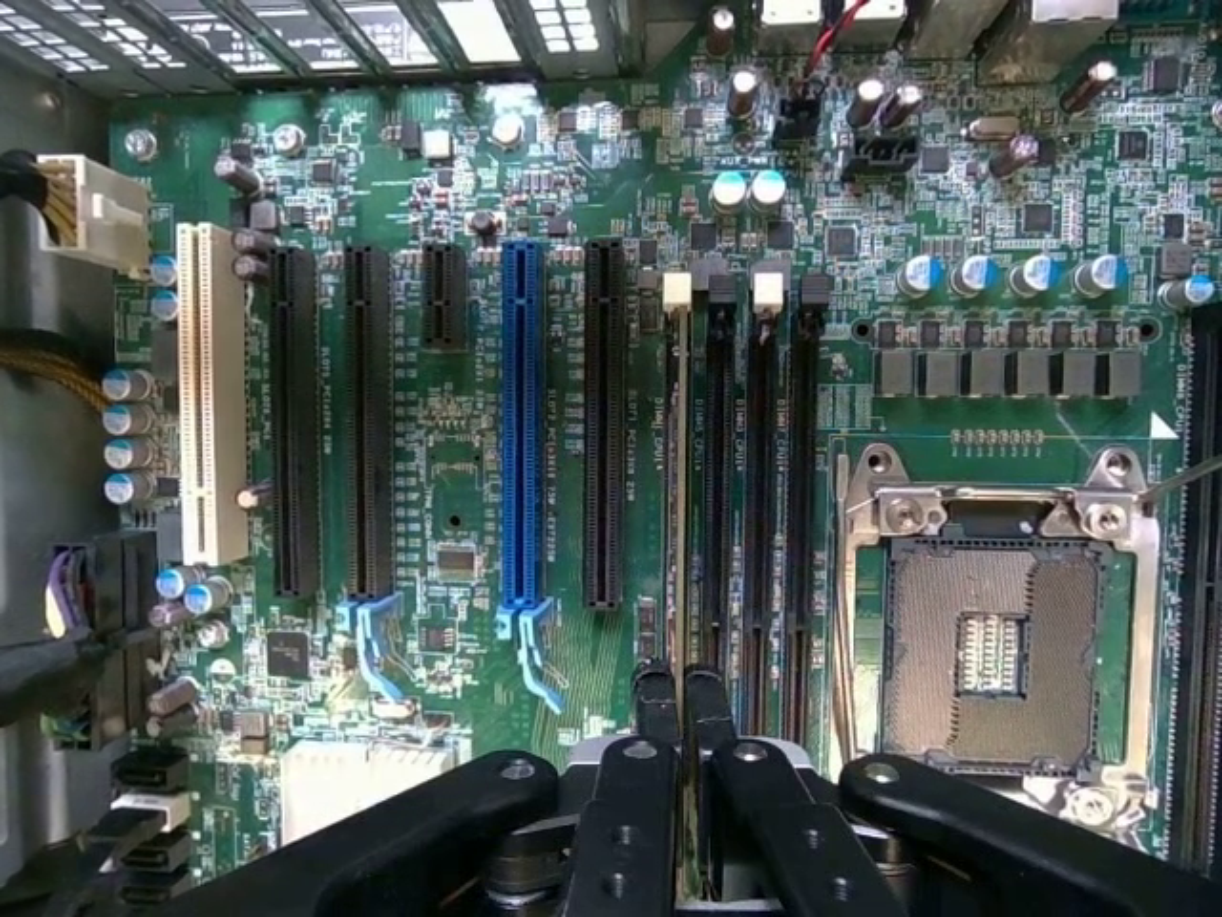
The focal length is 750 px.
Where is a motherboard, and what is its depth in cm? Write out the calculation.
Location: (749, 362)
Opposite edges: (114, 454), (1189, 426)
Apparent size = sqrt((1189 - 114)**2 + (454 - 426)**2) = 1075 px
True size ~ 27.0 cm
Depth = focal length * true size / apparent size = 750 * 27.0 / 1075 = 18.8 cm
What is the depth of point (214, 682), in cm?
20.7
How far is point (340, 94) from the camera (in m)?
0.194
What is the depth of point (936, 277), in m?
0.175
